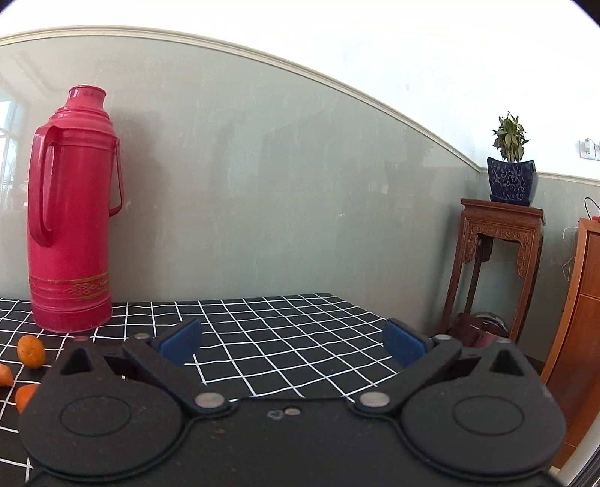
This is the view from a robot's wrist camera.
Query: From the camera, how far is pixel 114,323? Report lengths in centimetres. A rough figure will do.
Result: About 35 cm
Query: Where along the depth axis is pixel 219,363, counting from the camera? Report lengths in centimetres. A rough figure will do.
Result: About 31 cm
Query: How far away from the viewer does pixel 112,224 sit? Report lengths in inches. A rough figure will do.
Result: About 17 in
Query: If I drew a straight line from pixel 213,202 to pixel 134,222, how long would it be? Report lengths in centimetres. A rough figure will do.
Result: About 16 cm
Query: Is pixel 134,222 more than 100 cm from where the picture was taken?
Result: Nope
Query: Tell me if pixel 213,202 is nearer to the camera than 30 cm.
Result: Nope
